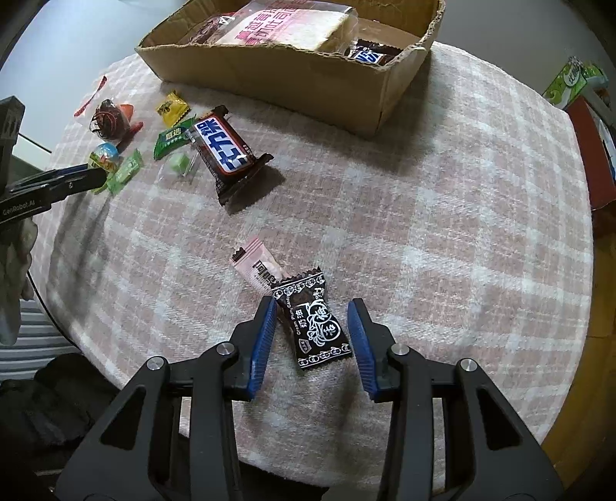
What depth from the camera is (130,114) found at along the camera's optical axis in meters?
0.180

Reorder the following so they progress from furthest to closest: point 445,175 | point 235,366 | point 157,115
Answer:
1. point 157,115
2. point 445,175
3. point 235,366

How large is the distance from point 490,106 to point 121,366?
38.8cm

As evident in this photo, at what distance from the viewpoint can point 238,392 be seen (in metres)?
0.062

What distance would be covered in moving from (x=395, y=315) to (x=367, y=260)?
1.35 inches

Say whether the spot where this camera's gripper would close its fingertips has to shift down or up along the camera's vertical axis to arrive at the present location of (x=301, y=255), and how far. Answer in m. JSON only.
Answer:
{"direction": "up", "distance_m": 0.030}

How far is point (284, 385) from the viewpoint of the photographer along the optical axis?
0.119 metres

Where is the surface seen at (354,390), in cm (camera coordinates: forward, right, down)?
(11.4, 2.6, 8.3)

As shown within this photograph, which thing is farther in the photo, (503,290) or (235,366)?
(503,290)

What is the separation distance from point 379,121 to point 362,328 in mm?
113

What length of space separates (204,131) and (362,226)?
120 mm

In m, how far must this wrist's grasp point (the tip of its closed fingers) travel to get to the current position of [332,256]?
0.032

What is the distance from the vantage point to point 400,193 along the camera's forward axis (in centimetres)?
13.4

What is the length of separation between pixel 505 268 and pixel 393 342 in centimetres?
10.4

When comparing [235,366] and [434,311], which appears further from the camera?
[434,311]

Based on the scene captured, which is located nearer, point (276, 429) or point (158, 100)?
point (276, 429)

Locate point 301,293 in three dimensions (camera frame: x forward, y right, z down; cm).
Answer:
(12.1, -0.4, 2.5)

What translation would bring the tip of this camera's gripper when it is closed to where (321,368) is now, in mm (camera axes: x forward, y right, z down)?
(-11, 6, 32)

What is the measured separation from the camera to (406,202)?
13.2 centimetres

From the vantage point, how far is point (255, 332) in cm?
8.7

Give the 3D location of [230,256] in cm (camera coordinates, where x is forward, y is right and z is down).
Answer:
(13.7, -4.7, 0.8)

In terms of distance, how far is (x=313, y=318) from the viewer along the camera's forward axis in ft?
0.385

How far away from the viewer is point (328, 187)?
13.9cm

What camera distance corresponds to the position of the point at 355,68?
85 mm

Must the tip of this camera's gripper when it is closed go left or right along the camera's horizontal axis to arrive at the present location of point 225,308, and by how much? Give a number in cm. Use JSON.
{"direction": "left", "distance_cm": 5.1}

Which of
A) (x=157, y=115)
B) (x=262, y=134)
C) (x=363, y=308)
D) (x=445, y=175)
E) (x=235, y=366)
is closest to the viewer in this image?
(x=235, y=366)

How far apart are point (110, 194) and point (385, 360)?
9.83 inches
